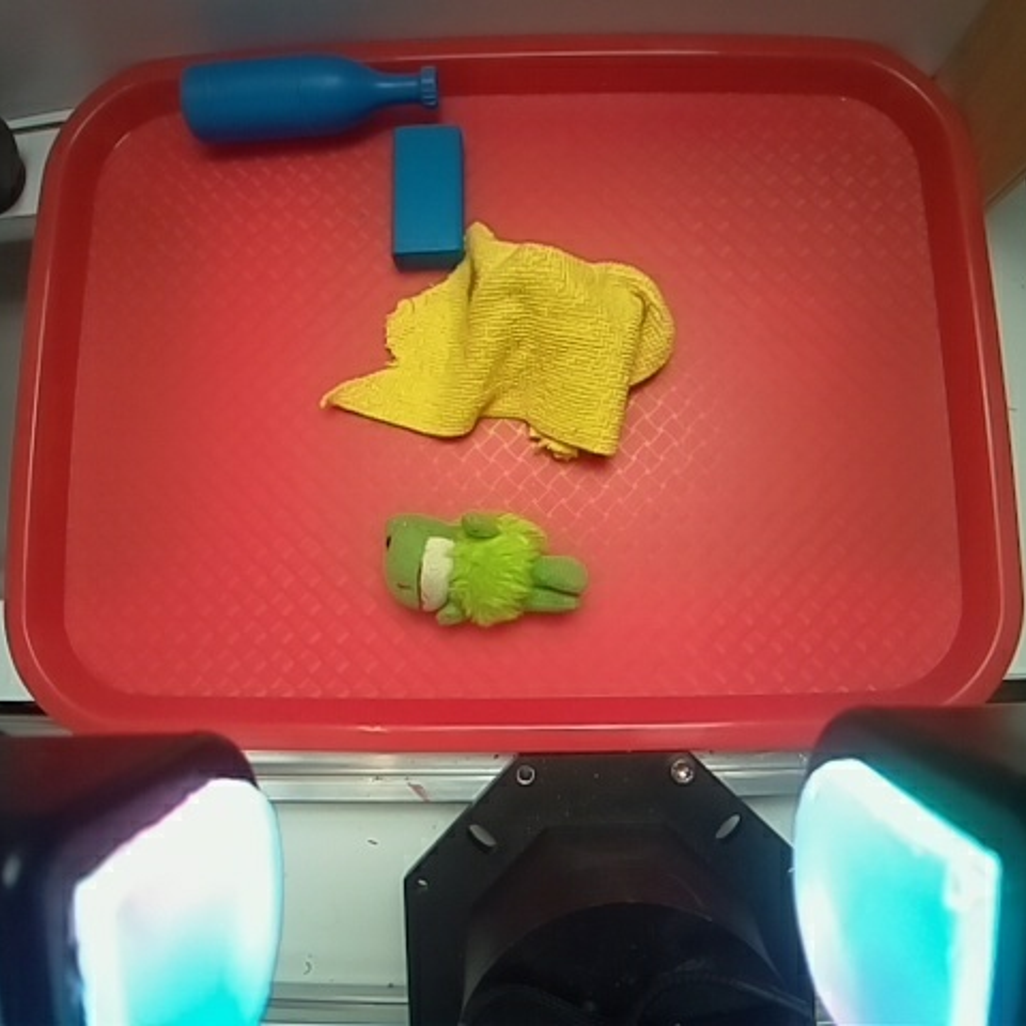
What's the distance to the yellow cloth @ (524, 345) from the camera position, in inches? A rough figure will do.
11 in
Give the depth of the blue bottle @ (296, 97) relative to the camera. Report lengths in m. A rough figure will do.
0.30 m
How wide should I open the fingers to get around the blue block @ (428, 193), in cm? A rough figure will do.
3 cm
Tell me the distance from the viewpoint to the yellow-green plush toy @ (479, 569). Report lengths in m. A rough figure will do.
0.28 m
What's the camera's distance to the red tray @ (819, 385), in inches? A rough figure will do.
12 in
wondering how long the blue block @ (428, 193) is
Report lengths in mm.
66 mm
